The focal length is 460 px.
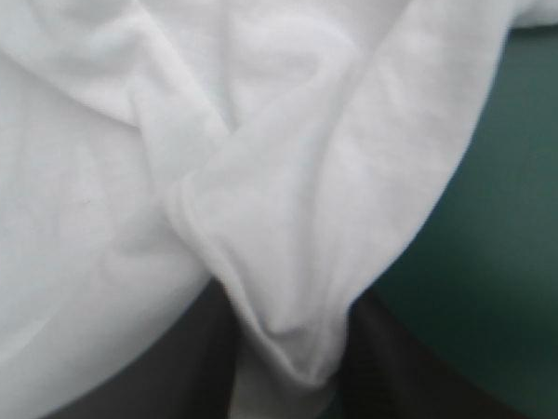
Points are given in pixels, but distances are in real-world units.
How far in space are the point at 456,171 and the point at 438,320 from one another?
0.040 meters

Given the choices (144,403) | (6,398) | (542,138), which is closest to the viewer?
(144,403)

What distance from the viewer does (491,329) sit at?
0.119 metres

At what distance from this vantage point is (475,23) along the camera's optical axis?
0.379 feet

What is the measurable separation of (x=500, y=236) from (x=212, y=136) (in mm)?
84

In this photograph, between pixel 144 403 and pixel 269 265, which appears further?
pixel 269 265

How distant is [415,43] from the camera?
12.1 cm

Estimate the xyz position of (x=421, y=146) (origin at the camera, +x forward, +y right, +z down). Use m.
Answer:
(0.124, 0.039, -0.017)

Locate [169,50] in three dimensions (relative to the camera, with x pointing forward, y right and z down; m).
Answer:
(0.141, -0.034, -0.049)

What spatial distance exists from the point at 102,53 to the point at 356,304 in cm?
10.8

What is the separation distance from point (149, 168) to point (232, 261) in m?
0.042

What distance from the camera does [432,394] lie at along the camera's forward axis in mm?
71

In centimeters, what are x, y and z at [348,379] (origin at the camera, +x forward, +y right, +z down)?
(10.7, 1.6, 3.9)

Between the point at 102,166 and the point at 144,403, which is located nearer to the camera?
the point at 144,403

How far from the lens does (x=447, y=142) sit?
123mm

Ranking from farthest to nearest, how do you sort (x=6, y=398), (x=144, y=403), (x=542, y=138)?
(x=6, y=398) → (x=542, y=138) → (x=144, y=403)

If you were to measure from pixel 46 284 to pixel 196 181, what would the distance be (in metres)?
0.063

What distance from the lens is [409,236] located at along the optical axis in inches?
4.94

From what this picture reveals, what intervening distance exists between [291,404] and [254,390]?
0.037 feet

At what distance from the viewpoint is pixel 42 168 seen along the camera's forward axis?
0.152 m

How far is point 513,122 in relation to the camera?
11.1cm

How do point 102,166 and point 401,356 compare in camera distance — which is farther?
point 102,166

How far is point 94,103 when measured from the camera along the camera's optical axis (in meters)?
0.146
